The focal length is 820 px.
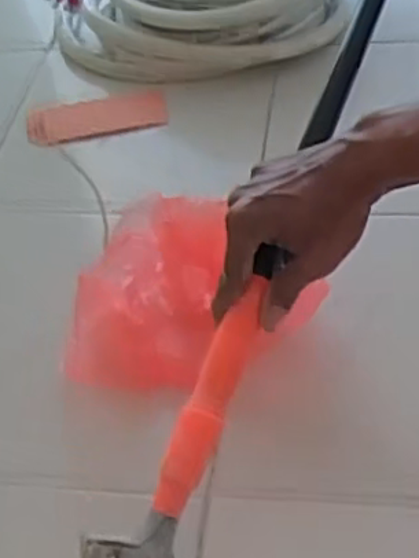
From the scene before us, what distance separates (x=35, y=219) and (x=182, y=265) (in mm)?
240

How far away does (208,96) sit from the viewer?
97.9cm

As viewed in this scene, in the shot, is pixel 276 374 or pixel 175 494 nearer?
pixel 175 494

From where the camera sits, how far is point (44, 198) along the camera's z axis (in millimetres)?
853

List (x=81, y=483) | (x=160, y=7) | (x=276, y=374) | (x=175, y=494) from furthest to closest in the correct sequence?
(x=160, y=7), (x=276, y=374), (x=81, y=483), (x=175, y=494)

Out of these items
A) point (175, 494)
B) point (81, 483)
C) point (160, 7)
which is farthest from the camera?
point (160, 7)

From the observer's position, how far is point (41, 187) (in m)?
0.858

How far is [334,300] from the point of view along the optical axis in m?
0.724

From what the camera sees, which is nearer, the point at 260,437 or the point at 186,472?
the point at 186,472

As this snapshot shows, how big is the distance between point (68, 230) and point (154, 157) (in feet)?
0.445

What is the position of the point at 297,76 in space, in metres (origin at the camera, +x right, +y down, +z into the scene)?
(0.106, -0.245, 0.976)

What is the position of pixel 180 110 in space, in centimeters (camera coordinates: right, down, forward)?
(-3.5, -20.6, 99.8)

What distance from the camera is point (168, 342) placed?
2.166 feet

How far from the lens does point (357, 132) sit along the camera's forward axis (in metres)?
0.509

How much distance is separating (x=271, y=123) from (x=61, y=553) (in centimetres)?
61.4

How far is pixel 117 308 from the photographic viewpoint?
674 mm

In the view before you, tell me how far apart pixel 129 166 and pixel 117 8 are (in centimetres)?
18.4

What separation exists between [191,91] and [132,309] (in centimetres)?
38.6

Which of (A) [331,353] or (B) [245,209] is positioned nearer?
(B) [245,209]

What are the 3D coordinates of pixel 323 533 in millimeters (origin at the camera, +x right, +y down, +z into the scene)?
(81, 181, 580)

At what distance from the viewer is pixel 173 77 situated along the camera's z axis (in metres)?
0.954

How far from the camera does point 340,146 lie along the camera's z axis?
0.521 m

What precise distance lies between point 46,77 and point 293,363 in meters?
0.649
